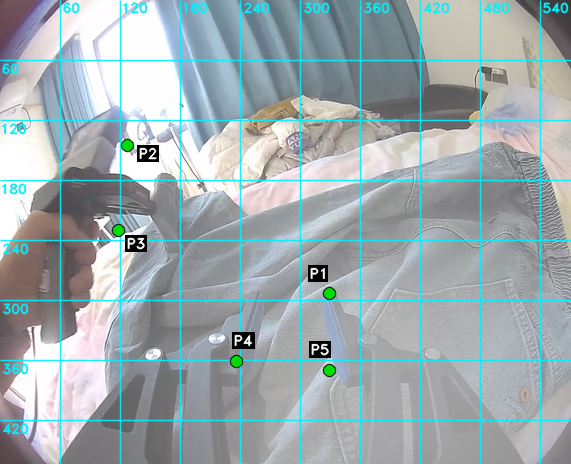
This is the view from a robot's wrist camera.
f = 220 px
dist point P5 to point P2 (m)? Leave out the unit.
1.98

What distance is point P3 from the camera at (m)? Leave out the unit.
1.44

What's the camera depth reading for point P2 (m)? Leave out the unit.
1.29

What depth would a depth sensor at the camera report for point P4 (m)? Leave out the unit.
0.07

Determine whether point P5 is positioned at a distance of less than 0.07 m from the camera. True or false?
false

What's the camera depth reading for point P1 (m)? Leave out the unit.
0.11

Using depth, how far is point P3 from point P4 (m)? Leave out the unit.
2.00

